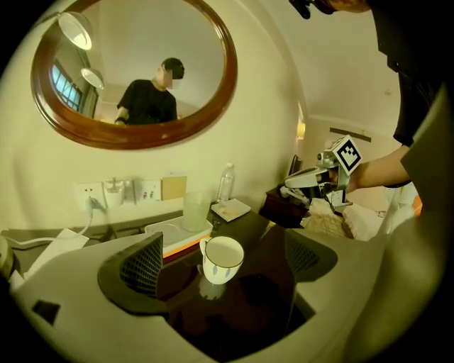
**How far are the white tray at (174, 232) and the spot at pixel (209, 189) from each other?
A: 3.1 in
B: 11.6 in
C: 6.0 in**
B

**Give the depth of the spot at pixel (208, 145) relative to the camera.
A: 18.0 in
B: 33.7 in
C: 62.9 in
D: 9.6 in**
A

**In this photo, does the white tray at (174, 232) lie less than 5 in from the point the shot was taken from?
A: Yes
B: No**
B

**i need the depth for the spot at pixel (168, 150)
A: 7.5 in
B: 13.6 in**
B

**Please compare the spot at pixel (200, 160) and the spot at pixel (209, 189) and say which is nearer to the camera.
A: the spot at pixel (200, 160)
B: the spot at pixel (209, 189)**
A

